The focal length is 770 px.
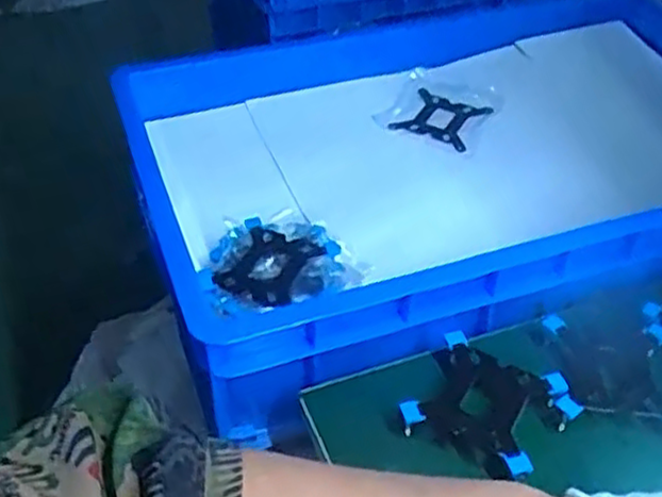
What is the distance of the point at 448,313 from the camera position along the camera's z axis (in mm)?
597

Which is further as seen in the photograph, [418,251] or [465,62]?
[465,62]

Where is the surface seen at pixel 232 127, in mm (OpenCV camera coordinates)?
(-107, -132, 825)

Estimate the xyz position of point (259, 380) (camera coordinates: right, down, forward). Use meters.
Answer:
(-0.053, 0.096, 0.561)

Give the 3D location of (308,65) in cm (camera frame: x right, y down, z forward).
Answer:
(-2.5, -20.3, 84.3)

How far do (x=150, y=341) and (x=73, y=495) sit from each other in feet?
2.03

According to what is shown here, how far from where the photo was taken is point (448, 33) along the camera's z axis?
932 millimetres

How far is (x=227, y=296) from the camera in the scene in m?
0.59

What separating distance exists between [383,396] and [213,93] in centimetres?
40.5

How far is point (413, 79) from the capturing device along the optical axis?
2.924 ft

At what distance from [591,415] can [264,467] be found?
0.25 metres

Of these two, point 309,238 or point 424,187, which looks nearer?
point 309,238

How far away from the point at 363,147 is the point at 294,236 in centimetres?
21.0

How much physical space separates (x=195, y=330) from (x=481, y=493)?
0.23 meters

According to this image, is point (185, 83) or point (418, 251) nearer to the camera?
point (418, 251)

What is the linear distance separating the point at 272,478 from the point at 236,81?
52.4 centimetres

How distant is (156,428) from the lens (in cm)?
37.5

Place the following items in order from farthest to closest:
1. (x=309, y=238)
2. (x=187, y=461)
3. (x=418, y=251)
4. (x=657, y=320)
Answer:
(x=418, y=251) > (x=309, y=238) > (x=657, y=320) > (x=187, y=461)

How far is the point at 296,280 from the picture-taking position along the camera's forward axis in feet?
1.98

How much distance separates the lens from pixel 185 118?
2.652ft

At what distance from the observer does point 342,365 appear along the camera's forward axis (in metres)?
0.59

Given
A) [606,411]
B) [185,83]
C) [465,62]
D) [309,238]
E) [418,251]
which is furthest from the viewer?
[465,62]

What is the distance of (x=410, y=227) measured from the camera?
0.73 m
